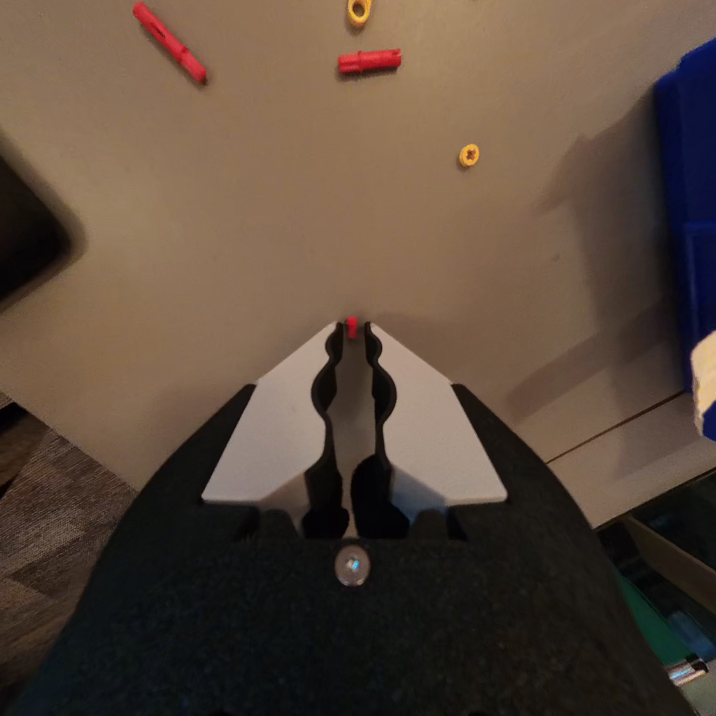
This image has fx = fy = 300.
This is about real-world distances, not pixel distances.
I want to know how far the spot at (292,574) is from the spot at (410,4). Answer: about 17.7cm
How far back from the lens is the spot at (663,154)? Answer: about 13.9cm
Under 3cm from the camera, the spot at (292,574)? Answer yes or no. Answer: no
